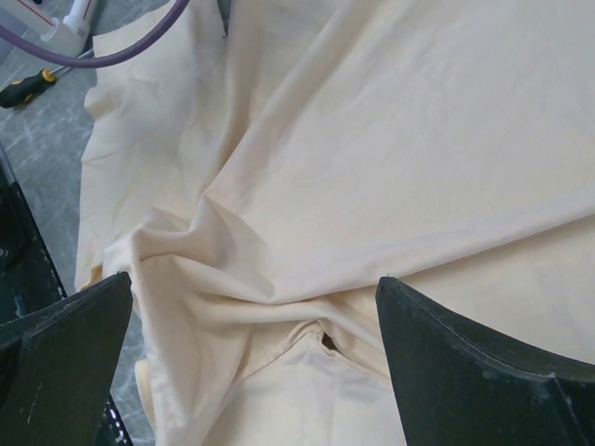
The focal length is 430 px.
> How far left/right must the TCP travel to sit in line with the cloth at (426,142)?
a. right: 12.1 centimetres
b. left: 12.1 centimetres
a
